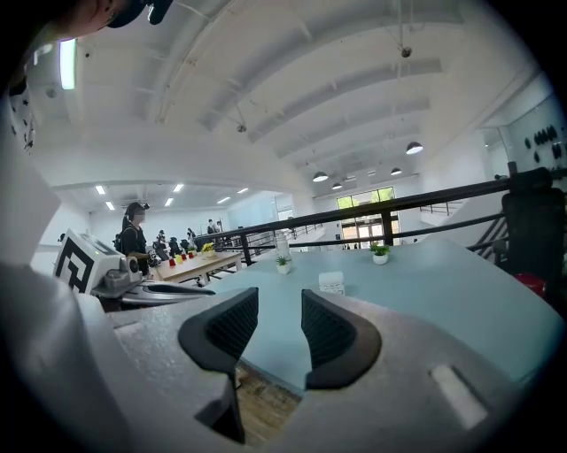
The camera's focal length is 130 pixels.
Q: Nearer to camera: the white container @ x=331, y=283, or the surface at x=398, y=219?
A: The white container @ x=331, y=283.
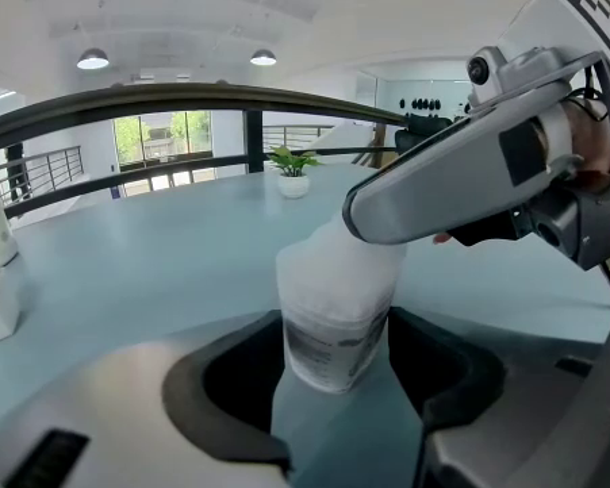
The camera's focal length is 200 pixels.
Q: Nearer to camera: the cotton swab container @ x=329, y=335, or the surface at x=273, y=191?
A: The cotton swab container @ x=329, y=335.
